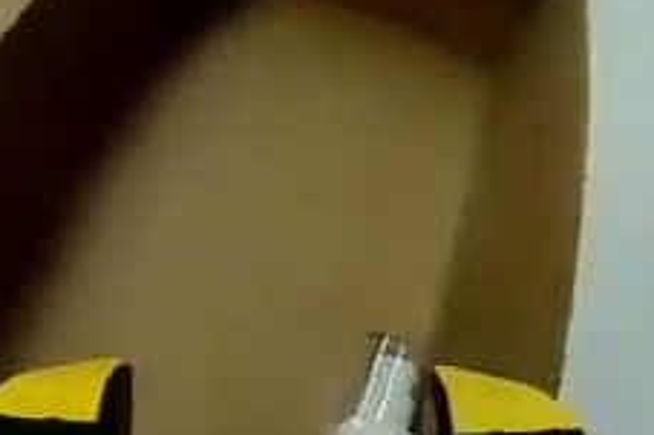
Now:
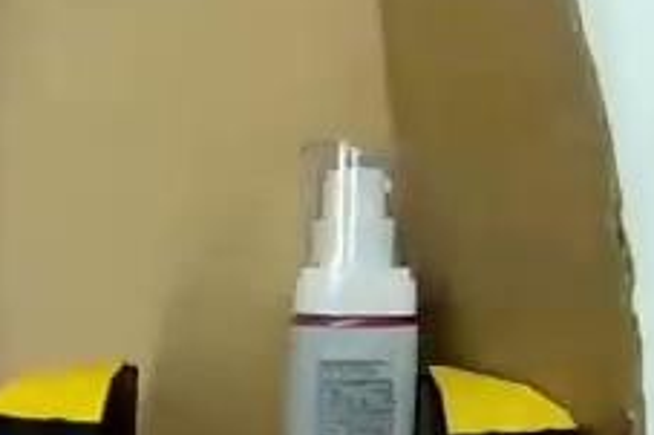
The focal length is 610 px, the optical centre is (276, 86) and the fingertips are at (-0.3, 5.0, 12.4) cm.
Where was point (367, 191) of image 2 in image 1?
[402, 376]
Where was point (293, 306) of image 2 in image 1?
out of view
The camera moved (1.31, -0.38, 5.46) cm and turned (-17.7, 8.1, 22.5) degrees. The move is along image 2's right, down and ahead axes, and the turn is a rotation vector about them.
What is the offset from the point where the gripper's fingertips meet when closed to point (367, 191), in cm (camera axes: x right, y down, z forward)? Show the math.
Match in image 1: (402, 376)
Lens distortion: too large to triangulate
Estimated depth ≈ 13.0 cm
Right of the camera = (x - centre x) × depth / focal length = (367 - 276) × 13.0 / 610 = 1.9 cm
Down from the camera = (y - centre y) × depth / focal length = (191 - 86) × 13.0 / 610 = 2.2 cm
From the fingertips = (right, down, depth) - fingertips = (1.9, 2.2, 13.0) - (-0.3, 5.0, 12.4) = (2.2, -2.8, 0.6) cm
If I closed now, would that point be between the fingertips? no
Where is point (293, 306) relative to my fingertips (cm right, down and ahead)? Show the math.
Match in image 1: out of view, so can't triangulate
Estimated depth ≈ 11.1 cm
Right of the camera ≈ 0.3 cm
Down from the camera ≈ 4.2 cm
From the fingertips = (right, down, depth) - fingertips = (0.3, 4.2, 11.1) - (-0.3, 5.0, 12.4) = (0.6, -0.8, -1.3) cm
If I closed now, would that point be between the fingertips? yes
